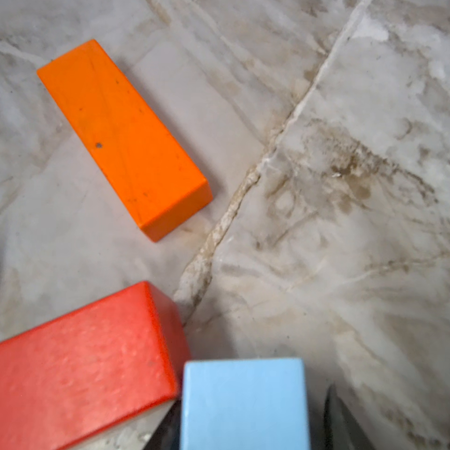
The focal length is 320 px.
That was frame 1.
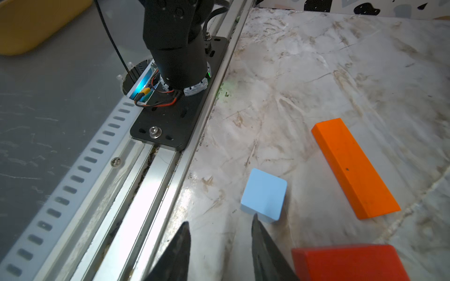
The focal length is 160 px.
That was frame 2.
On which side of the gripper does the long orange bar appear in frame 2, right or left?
right

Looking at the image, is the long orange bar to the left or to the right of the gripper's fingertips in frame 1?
left

